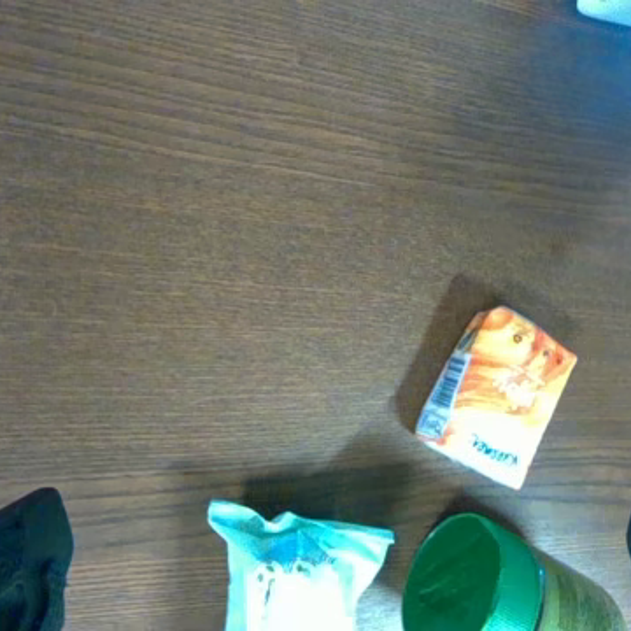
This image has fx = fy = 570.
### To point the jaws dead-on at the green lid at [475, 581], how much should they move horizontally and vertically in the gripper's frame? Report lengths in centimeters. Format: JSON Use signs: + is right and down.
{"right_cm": 5.3, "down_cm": 13.6}

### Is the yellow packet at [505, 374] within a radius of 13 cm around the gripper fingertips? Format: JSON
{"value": false}

